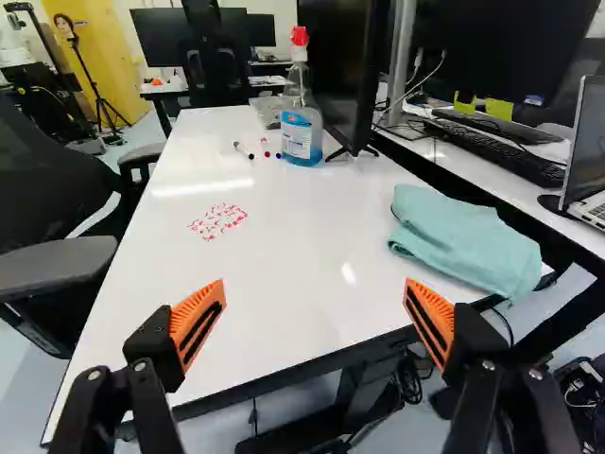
**Question:** Where along the depth axis is the bottle @ [302, 141], counting from the camera?
**Answer:** It's roughly 53.5 centimetres from the lens.

**Question:** Estimate depth: point [415, 368].
**Answer:** Approximately 88.1 centimetres.

**Question:** is the towel @ [463, 235] nearer to camera compared to point [495, 375]
Answer yes or no.
**Answer:** No

**Question:** Distance of the table @ [294, 273] from the lens?
**Answer:** Close to 30.9 centimetres.

**Question:** What's the camera depth reading for point [93, 15]?
**Answer:** About 239.6 centimetres from the camera.

**Question:** what is distance of point [225, 337] to the camera
**Answer:** Point [225, 337] sits about 24.0 centimetres away.

